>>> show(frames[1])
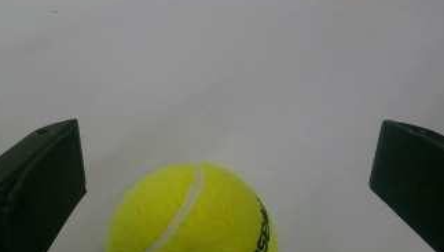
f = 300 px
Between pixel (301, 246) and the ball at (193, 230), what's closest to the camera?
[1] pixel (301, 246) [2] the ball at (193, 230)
2
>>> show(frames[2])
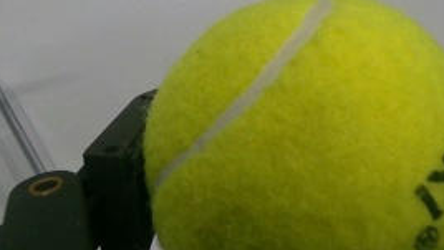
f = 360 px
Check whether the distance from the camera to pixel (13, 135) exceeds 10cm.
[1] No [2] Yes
2
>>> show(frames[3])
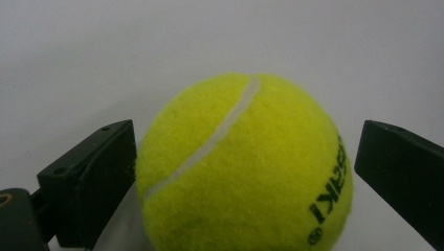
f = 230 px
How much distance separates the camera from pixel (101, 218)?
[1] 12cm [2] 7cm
2
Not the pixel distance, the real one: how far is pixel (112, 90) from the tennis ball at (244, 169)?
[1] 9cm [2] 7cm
1
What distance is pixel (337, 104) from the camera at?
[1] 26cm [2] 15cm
2
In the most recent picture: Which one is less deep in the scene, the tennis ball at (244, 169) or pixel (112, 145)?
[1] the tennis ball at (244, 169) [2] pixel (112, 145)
1
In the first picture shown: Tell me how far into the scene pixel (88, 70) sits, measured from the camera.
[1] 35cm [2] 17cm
2
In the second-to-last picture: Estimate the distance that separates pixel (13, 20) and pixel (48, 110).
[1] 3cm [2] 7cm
2
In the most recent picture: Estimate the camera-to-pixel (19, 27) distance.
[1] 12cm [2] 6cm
1
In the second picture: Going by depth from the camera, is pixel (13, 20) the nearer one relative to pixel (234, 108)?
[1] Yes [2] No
2
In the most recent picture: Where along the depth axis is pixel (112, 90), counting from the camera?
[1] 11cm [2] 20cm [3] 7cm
1
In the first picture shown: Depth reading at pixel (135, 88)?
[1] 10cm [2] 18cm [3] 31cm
2
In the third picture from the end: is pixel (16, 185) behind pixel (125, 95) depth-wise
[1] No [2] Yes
1
